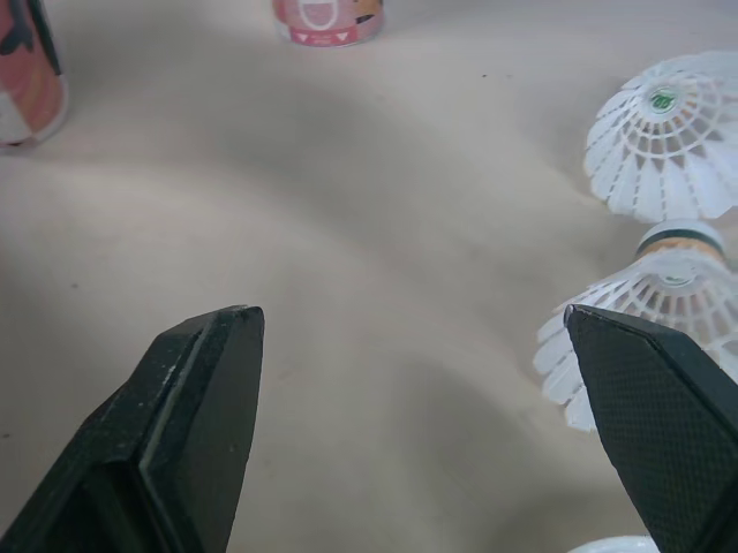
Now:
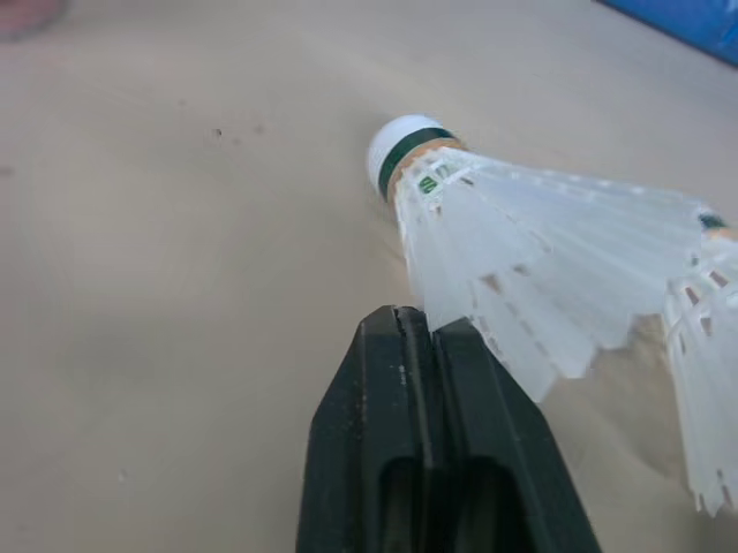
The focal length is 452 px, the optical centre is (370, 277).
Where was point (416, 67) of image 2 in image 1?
[600, 29]
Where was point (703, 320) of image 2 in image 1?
out of view
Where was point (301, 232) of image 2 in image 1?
[545, 105]
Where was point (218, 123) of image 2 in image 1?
[485, 62]
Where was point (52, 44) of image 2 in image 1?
[386, 33]
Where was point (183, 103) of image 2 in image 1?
[463, 54]
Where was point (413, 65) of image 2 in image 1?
[598, 28]
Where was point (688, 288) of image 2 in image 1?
out of view
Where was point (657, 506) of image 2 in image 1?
out of view
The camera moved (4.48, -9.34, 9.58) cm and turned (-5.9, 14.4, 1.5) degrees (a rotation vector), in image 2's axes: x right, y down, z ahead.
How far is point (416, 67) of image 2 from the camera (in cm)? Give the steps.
Same point in image 1: (600, 29)
Lens distortion: small
Without the rotation = (600, 29) rotated by (5.9, -14.4, -1.5) degrees = (473, -14)
Shift in y = -14 - 67 = -81 px
Pixels from centre = -14 - 277 = -291 px
Depth = (focal length * move down - pixels from centre * move ahead) / shift = (452 * (-9.34) - (-291) * 9.58) / (-81) = (-4221.68 - (-2787.78)) / (-81) = -1433.9 / (-81) = 17.7 cm
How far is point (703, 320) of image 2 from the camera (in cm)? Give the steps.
Same point in image 1: out of view, so can't triangulate
Depth ≈ 10.5 cm
